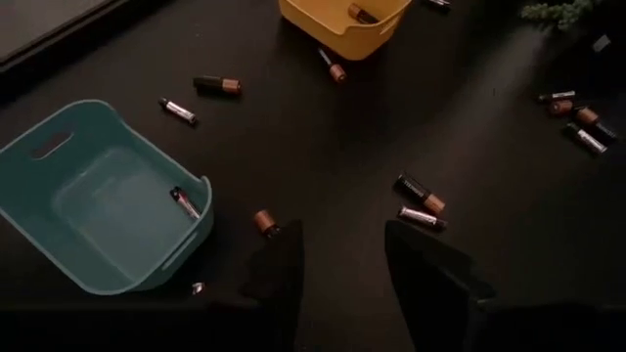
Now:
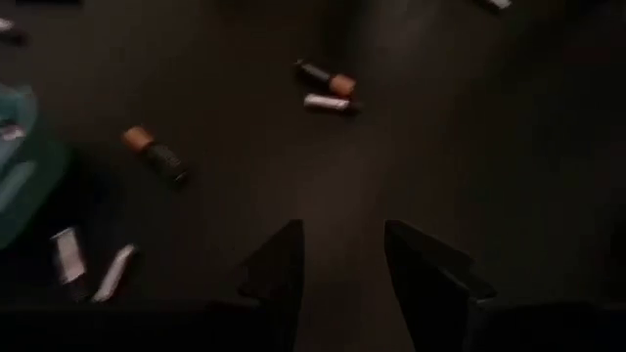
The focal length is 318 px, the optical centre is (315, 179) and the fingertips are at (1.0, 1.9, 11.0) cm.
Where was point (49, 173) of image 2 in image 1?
[199, 239]
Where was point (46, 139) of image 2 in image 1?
[209, 215]
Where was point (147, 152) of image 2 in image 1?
[268, 232]
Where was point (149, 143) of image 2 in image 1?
[271, 226]
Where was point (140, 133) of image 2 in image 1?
[266, 216]
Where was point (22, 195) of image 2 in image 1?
[183, 253]
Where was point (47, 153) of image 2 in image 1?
[205, 224]
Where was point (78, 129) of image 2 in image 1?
[221, 202]
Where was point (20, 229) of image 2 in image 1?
[169, 275]
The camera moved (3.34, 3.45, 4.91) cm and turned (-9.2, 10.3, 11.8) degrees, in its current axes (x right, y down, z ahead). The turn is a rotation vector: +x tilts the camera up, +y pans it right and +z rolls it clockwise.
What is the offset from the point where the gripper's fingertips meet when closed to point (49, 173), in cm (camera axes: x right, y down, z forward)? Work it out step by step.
Same point in image 1: (199, 239)
Lens distortion: small
Corrected for the turn = (199, 239) rotated by (9.2, -10.3, -11.8) degrees = (144, 220)
Disparity in x = 144 - 49 = 95 px
Pixels from centre = 144 - 315 = -171 px
Depth = (focal length * move right - pixels from centre * move ahead) / disparity = (318 * 3.34 - (-171) * 4.91) / 95 = (1062.12 - (-839.61)) / 95 = 1901.73 / 95 = 20.0 cm
Right of the camera ≈ -17.0 cm
Down from the camera ≈ -0.3 cm
From the fingertips = (right, down, depth) - fingertips = (-17.0, -0.3, 20.0) - (1.0, 1.9, 11.0) = (-18.0, -2.2, 9.0) cm
If I closed now, would that point be between the fingertips? no
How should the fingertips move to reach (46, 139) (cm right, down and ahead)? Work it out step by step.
Same point in image 1: (209, 215)
Lens distortion: small
Corrected for the turn = (209, 215) rotated by (9.2, -10.3, -11.8) degrees = (148, 193)
Disparity in x = 148 - 46 = 102 px
Pixels from centre = 148 - 315 = -167 px
Depth = (focal length * move right - pixels from centre * move ahead) / disparity = (318 * 3.34 - (-167) * 4.91) / 102 = (1062.12 - (-819.97)) / 102 = 1882.09 / 102 = 18.5 cm
Right of the camera ≈ -15.9 cm
Down from the camera ≈ -2.3 cm
From the fingertips = (right, down, depth) - fingertips = (-15.9, -2.3, 18.5) - (1.0, 1.9, 11.0) = (-16.9, -4.2, 7.5) cm
If I closed now, would that point be between the fingertips? no
